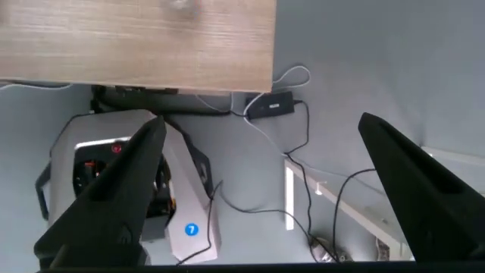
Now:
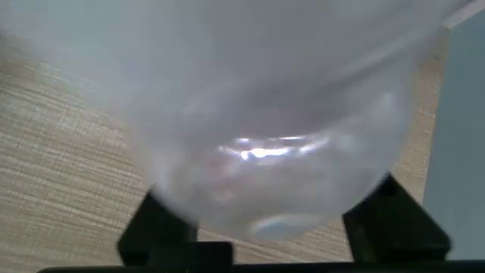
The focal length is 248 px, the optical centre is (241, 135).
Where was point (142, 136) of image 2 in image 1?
out of view
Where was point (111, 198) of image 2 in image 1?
[82, 19]
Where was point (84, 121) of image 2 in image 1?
out of view
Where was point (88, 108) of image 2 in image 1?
out of view
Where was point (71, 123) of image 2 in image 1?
out of view
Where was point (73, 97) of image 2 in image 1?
out of view
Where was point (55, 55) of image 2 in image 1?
out of view
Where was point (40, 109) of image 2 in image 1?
out of view
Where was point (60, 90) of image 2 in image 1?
out of view
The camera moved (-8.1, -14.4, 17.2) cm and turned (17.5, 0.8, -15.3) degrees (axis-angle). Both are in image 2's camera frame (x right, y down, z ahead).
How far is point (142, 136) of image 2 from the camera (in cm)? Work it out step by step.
Match in image 1: out of view, so can't triangulate
Depth by eye ≈ 18.9 cm
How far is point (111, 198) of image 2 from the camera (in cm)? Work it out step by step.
Match in image 1: (82, 19)
Lens distortion: small
Corrected for the turn = (82, 19) rotated by (-17.5, -0.8, 15.3) degrees = (118, 67)
Shift in y = 67 - 198 = -131 px
Pixels from centre = 67 - 135 = -68 px
Depth = (focal length · move down - pixels from centre · move ahead) / shift = (248 · (-14.4) - (-68) · 17.2) / (-131) = (-3571.2 - (-1169.6)) / (-131) = -2401.6 / (-131) = 18.3 cm
